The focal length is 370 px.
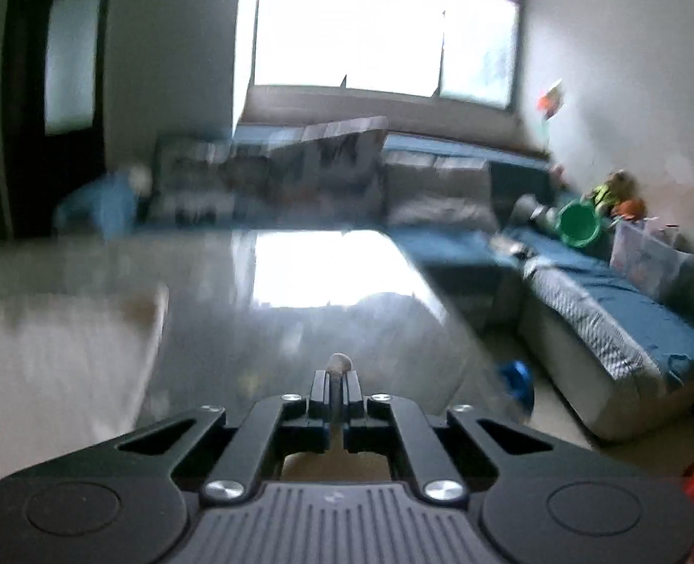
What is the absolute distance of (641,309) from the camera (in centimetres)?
110.0

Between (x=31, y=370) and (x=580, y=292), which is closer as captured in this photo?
(x=31, y=370)

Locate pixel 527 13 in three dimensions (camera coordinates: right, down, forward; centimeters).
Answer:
(142.3, -209.3, 208.3)

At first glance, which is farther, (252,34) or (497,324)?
(252,34)

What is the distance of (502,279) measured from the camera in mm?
1444

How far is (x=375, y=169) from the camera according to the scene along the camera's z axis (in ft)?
5.826

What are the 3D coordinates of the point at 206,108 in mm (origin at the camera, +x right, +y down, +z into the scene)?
(-744, -932, 1743)

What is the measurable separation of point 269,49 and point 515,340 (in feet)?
7.905

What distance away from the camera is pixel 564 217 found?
5.548 ft

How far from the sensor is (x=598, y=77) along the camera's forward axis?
1.582 metres

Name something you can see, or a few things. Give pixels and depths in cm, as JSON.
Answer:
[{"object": "garment", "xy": [42, 364], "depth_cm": 24.9}]

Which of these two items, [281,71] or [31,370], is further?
[281,71]

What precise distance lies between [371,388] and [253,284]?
0.676 ft

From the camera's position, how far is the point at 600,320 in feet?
3.432

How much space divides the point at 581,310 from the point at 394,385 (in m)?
1.152

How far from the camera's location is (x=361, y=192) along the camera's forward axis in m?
1.780

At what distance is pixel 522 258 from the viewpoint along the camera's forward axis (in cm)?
150.3

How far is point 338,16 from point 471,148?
134.8 cm
